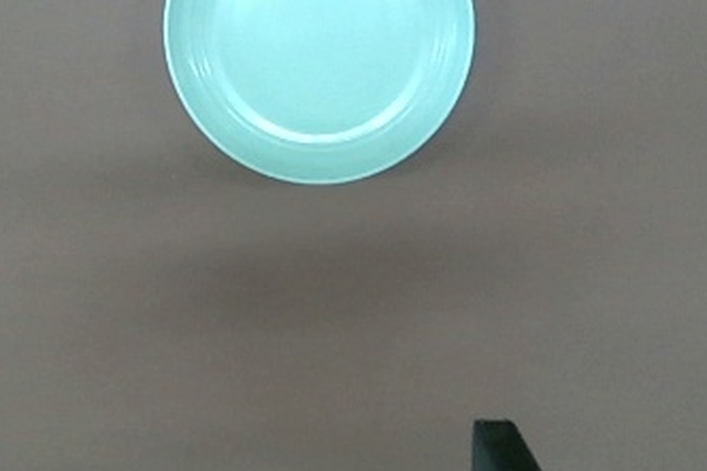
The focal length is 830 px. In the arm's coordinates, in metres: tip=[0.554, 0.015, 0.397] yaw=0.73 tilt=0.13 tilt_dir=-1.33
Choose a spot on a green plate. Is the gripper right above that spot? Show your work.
Green plate: pixel (316, 15)
Spot straight below the gripper: (305, 97)
Gap right in the picture ≈ 0.008 m
Gap up in the picture ≈ 0.054 m
Picture right, in the arm's axes = (cos(yaw), sin(yaw)) = (cos(0.73), sin(0.73)) = (0.745, 0.667)
Picture up, in the arm's axes = (-sin(yaw), cos(yaw)) = (-0.667, 0.745)
Move = gap right × picture right + gap up × picture up = 0.008 × (0.745, 0.667) + 0.054 × (-0.667, 0.745) = (-0.030, 0.046) m
Target = tip + move = (0.554, 0.015) + (-0.030, 0.046) = (0.524, 0.061) m
Length of the move = √((-0.030)² + 0.046²) = 0.055 m
Lined up (within 0.02 m)? 0.055 ≥ 0.02, so no
